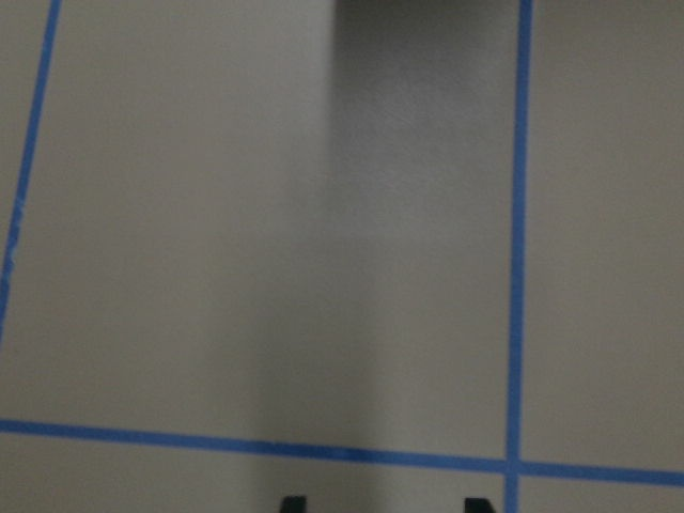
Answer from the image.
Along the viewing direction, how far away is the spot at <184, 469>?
approximately 36 cm
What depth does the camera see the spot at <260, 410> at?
approximately 37 cm
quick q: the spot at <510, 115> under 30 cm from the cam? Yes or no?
no
